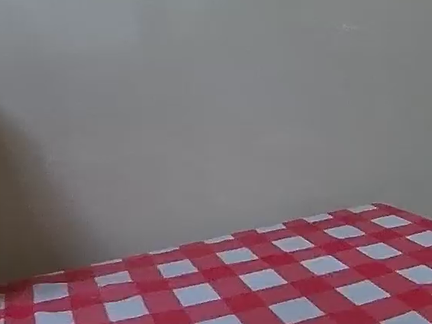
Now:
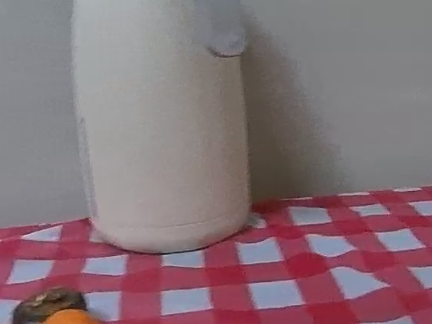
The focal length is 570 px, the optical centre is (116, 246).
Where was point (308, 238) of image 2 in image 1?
[36, 316]
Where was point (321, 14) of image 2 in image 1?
[63, 91]
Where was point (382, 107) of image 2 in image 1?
[135, 172]
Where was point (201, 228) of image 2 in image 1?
out of view
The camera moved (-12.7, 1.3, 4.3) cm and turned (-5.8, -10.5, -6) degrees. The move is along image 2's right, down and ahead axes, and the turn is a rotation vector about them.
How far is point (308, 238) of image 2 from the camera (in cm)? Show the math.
In image 1: (36, 316)
Lens distortion: too large to triangulate
Depth ≈ 41.0 cm
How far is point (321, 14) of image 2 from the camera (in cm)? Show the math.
In image 1: (63, 91)
Lens distortion: too large to triangulate
Depth ≈ 47.4 cm
